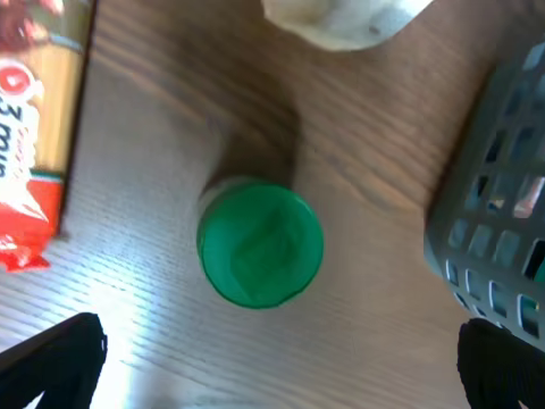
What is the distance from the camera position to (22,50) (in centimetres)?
20.1

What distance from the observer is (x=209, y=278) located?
0.185 m

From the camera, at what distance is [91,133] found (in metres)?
0.241

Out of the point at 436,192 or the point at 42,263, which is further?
the point at 436,192

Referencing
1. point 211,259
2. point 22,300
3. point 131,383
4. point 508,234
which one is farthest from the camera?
point 131,383

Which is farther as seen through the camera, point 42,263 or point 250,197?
point 42,263

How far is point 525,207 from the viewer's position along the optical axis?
213 mm

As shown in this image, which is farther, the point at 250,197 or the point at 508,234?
the point at 508,234

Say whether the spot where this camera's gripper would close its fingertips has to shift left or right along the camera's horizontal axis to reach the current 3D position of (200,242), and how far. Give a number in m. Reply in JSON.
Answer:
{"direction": "left", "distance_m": 0.038}

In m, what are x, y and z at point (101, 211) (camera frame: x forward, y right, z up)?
(0.248, -0.114, -0.005)

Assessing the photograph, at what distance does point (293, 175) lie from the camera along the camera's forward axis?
0.909 feet

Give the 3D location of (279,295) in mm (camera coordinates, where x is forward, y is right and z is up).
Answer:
(197, 4, -49)

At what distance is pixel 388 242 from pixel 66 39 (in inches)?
10.44

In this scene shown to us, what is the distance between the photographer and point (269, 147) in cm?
27.0

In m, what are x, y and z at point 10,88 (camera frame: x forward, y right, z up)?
(0.202, -0.142, 0.063)

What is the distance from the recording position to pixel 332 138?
0.921 ft

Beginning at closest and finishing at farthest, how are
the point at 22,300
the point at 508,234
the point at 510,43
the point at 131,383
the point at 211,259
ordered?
the point at 211,259 < the point at 508,234 < the point at 22,300 < the point at 131,383 < the point at 510,43

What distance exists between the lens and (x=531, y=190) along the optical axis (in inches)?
8.39

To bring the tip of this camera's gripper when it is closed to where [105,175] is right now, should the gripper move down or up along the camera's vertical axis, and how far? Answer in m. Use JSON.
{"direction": "up", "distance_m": 0.053}

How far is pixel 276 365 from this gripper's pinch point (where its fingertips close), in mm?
221

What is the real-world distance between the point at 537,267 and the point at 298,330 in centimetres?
17.2

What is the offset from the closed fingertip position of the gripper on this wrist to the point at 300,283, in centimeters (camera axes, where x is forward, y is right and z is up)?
(10.4, 1.4, -0.9)

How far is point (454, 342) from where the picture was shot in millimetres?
336

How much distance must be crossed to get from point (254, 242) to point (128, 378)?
16.3 cm

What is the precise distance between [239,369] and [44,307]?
0.145 m

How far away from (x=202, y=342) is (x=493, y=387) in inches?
9.11

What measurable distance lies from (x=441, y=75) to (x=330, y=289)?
0.195m
